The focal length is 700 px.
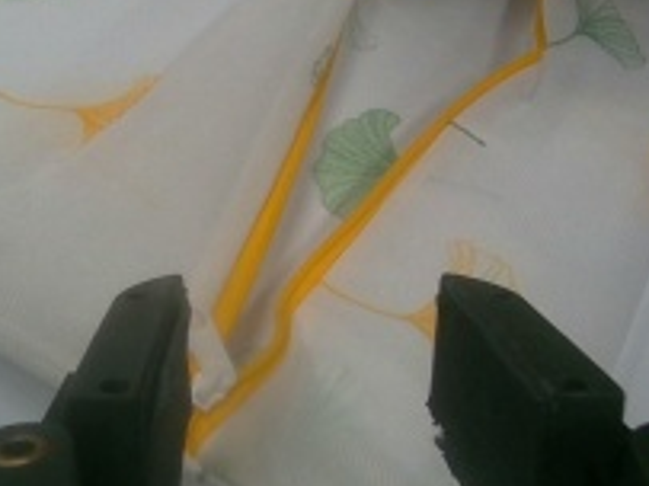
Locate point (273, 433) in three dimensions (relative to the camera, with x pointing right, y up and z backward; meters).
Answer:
(-0.013, -0.048, -0.173)

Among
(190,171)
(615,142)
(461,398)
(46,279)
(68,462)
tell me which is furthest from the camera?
(615,142)

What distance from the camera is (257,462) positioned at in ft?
0.55

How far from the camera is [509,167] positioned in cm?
24.6

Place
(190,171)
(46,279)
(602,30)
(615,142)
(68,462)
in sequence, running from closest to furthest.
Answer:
1. (68,462)
2. (46,279)
3. (190,171)
4. (615,142)
5. (602,30)

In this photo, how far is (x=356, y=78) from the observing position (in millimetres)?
252

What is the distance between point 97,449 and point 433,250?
15.9 centimetres

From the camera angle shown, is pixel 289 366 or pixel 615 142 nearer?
pixel 289 366

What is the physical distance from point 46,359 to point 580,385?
0.13 metres

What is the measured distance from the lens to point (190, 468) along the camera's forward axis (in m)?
0.16

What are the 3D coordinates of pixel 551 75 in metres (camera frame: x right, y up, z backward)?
(0.085, 0.063, -0.280)

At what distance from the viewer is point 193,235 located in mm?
196

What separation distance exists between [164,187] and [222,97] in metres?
0.04

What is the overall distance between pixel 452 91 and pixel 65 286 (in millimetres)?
155

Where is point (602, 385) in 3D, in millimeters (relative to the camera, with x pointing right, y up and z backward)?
(29, -15, -76)

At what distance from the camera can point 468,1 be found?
0.29 m

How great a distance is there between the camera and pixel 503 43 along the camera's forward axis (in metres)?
0.28

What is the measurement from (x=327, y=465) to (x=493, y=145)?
0.430 ft

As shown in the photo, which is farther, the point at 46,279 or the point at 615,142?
the point at 615,142

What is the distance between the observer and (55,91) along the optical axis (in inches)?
8.51

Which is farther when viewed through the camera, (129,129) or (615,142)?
(615,142)

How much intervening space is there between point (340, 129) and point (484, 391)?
160 millimetres

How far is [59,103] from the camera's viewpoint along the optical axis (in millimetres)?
214
